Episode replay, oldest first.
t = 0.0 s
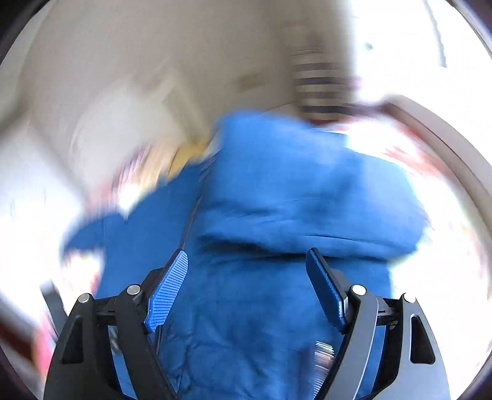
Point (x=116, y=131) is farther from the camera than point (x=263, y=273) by 90 centimeters.
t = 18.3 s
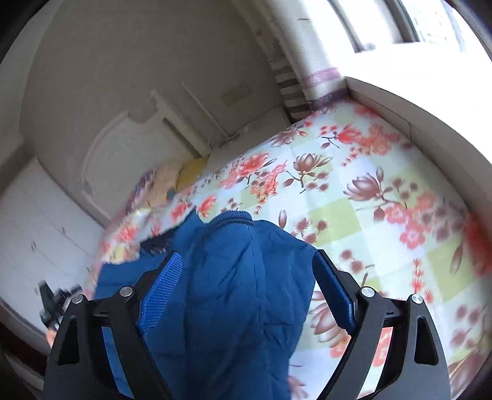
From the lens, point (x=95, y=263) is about 54 centimeters away.
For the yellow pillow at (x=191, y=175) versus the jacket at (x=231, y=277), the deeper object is the yellow pillow.
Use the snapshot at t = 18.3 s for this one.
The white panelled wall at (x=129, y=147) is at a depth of 118 centimeters.
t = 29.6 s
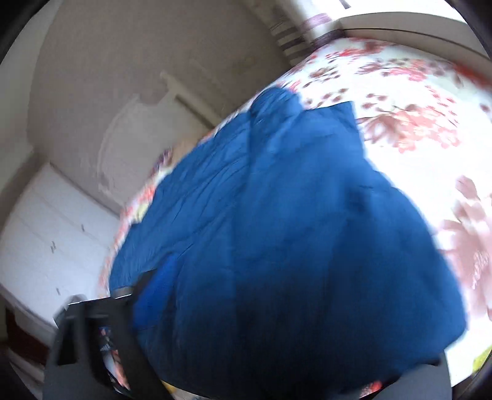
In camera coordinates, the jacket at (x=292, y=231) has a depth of 10 centimeters.
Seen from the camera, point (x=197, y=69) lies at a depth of 96 centimeters.
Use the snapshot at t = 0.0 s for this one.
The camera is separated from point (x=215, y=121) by 106 centimeters.
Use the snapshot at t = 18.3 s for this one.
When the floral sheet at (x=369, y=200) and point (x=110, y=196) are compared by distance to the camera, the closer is the floral sheet at (x=369, y=200).
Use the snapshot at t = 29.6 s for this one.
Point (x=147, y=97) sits 107 centimeters from the camera.
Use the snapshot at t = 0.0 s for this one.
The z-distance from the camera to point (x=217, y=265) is 21 centimeters.
